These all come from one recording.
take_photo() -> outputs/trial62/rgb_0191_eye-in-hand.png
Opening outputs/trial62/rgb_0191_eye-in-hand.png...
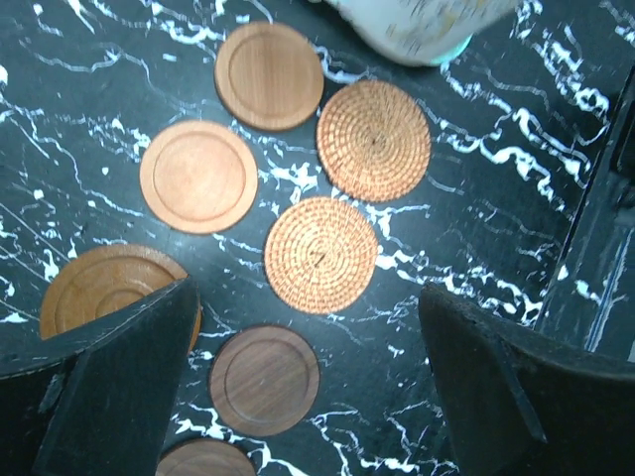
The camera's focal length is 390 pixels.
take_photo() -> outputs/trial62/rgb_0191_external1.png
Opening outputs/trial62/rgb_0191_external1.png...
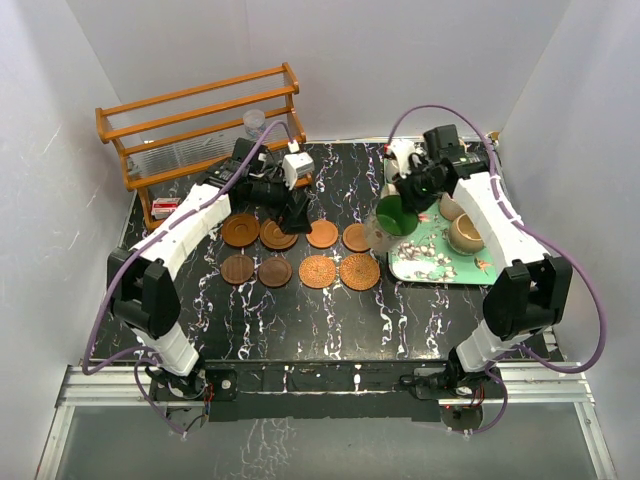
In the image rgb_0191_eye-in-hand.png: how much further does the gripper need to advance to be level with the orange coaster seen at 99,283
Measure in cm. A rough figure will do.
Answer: For the fingertips to be even with the orange coaster seen at 99,283, the arm must advance 7 centimeters.
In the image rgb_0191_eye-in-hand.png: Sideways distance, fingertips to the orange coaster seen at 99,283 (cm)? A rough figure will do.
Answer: The side offset from the fingertips to the orange coaster seen at 99,283 works out to 15 centimeters left.
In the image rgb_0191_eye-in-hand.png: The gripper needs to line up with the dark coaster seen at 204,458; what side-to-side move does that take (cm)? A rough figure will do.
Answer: Relative to the jaws, the side-to-side position of the dark coaster seen at 204,458 is 8 centimeters left.
